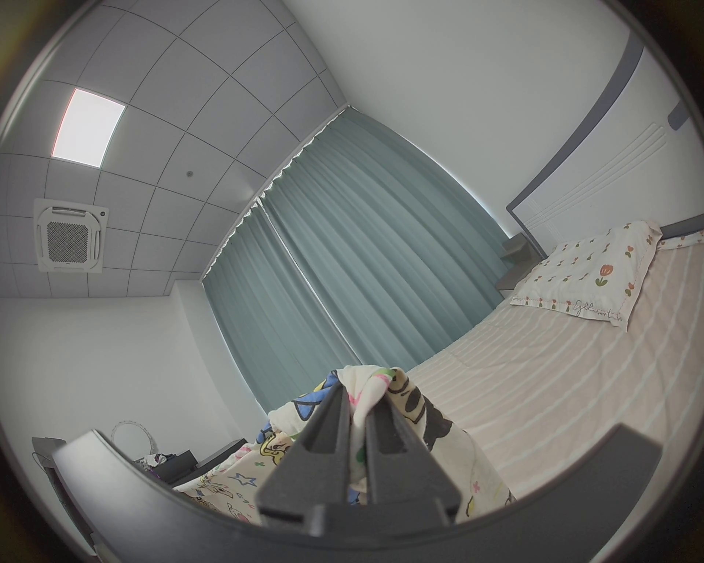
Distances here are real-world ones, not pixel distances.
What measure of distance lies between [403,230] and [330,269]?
2.457 feet

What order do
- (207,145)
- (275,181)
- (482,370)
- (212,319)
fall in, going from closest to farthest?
1. (482,370)
2. (207,145)
3. (275,181)
4. (212,319)

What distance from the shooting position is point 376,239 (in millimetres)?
1616

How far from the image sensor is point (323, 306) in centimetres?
178.1

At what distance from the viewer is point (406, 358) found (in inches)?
58.93

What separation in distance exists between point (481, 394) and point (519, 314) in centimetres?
48.4

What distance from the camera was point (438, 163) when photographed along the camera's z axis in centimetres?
140.8

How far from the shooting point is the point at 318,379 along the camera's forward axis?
1791mm

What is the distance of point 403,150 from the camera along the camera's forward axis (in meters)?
1.538

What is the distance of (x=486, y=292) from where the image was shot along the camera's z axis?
1.300m

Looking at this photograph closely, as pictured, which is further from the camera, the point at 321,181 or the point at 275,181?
the point at 275,181

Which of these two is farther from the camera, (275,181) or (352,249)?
(275,181)

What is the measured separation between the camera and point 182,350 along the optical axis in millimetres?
2035

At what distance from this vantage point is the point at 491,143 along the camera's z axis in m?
0.731

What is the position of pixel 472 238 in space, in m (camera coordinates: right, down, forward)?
(0.970, -0.350, 1.350)

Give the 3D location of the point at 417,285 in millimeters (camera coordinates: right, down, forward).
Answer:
(535, 30, 1489)

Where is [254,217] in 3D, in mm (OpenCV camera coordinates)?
(-1236, -814, 2182)

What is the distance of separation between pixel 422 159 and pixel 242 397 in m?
3.361

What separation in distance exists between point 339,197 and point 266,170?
105.4 cm

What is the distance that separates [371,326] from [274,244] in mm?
1378

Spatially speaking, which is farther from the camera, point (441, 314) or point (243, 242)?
point (243, 242)

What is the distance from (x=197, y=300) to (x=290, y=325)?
1.753m

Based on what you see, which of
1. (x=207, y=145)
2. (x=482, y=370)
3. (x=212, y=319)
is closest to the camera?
(x=482, y=370)
